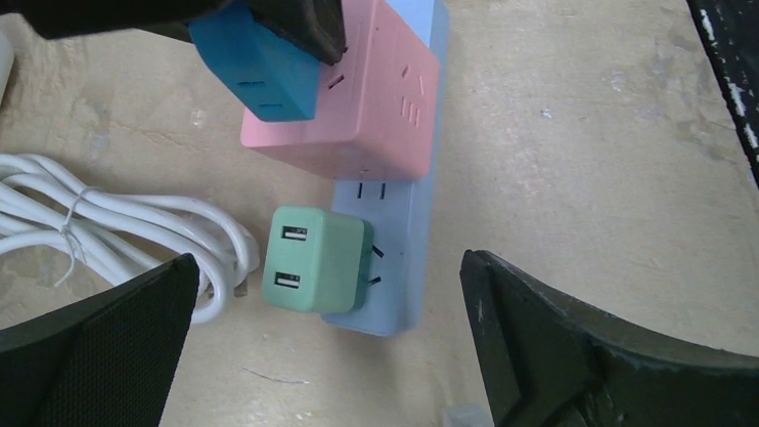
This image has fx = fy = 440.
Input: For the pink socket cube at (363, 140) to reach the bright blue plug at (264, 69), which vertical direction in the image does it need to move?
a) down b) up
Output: b
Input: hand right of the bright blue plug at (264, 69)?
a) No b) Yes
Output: b
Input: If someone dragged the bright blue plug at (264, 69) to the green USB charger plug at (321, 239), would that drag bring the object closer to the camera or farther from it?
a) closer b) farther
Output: b
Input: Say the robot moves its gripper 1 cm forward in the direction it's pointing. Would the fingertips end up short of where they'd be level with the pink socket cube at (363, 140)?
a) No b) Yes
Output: b
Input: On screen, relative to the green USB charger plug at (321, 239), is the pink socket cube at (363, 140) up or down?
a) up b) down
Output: a
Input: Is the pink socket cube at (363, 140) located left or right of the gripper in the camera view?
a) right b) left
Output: a
